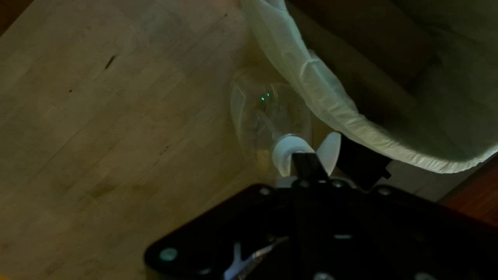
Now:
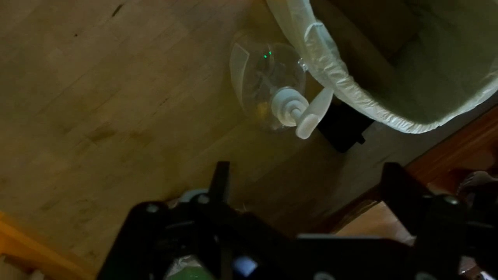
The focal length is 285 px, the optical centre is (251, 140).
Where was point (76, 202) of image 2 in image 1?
[80, 262]
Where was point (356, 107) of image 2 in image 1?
[374, 149]
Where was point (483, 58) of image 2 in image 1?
out of view
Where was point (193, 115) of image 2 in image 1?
[197, 161]
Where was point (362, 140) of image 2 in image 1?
[387, 175]
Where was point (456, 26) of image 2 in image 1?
[484, 43]
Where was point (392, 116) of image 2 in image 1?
[419, 157]
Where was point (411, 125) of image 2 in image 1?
[445, 164]
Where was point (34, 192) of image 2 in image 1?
[37, 254]
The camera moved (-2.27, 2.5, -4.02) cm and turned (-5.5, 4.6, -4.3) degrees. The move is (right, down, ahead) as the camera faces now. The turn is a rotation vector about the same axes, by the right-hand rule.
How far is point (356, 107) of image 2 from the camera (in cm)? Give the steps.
In image 1: (374, 149)
Lens distortion: small
With the camera's turn undone = (374, 149) rotated by (5.5, -4.6, 4.3) degrees = (348, 130)
Parallax in y = 130 - 107 = 23 px
Pixels from centre = 130 - 140 = -10 px
Depth = (focal length * move down - pixels from centre * move ahead) / parallax = (285 * 2.5 - (-10) * (-4.02)) / 23 = (712.5 - 40.2) / 23 = 672.3 / 23 = 29.2 cm
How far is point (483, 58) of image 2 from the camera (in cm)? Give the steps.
In image 1: out of view, so can't triangulate
Estimated depth: about 29.2 cm
